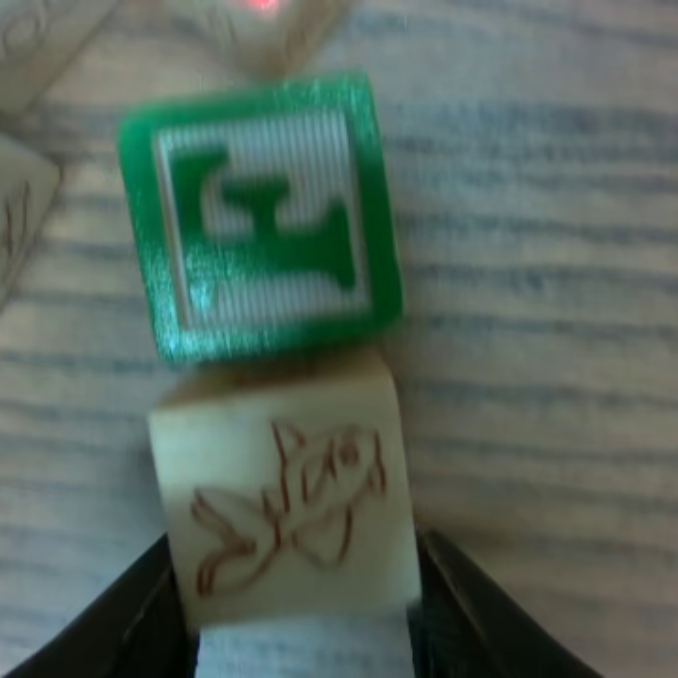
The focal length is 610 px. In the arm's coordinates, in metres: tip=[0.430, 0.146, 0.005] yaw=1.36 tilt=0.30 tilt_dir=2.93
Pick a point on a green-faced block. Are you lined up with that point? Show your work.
Green-faced block: at (255, 170)
Where the gripper would land: (300, 529)
Offset right in the image ≈ -0.006 m
Offset up in the image ≈ 0.056 m
Image right, in the arm's axes = (cos(yaw), sin(yaw)) = (cos(1.36), sin(1.36)) = (0.209, 0.978)
Image up, in the arm's axes = (-sin(yaw), cos(yaw)) = (-0.978, 0.209)
Move = offset right · image right + offset up · image up = -0.006 · (0.209, 0.978) + 0.056 · (-0.978, 0.209) = (-0.056, 0.006) m
New position = tip + move = (0.430, 0.146) + (-0.056, 0.006) = (0.374, 0.152) m
Length of the move = √((-0.056)² + 0.006²) = 0.056 m
Lined up (within 0.02 m)? 0.056 ≥ 0.02, so no
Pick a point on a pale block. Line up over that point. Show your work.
Pale block: at (275, 441)
Where the gripper would land: (300, 529)
Offset right in the image ≈ -0.003 m
Offset up in the image ≈ 0.025 m
Image right, in the arm's axes = (cos(yaw), sin(yaw)) = (cos(1.36), sin(1.36)) = (0.209, 0.978)
Image up, in the arm's axes = (-sin(yaw), cos(yaw)) = (-0.978, 0.209)
Move = offset right · image right + offset up · image up = -0.003 · (0.209, 0.978) + 0.025 · (-0.978, 0.209) = (-0.025, 0.002) m
New position = tip + move = (0.430, 0.146) + (-0.025, 0.002) = (0.405, 0.148) m
Length of the move = √((-0.025)² + 0.002²) = 0.025 m
Lined up already (within 0.02 m)? 0.025 ≥ 0.02, so no
